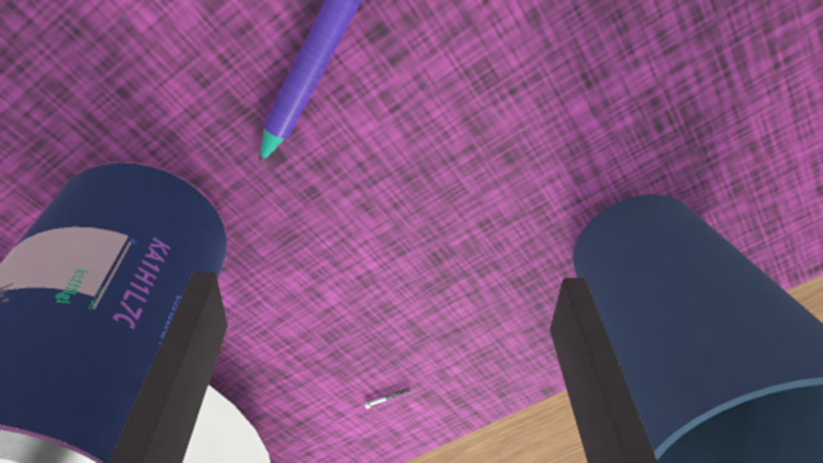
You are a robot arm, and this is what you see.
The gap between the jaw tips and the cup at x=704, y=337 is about 100mm.
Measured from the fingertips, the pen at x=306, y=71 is 94mm away.
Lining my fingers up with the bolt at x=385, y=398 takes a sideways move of 8mm to the left.
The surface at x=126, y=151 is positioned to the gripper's left.
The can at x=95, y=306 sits 85mm from the gripper's fingertips.
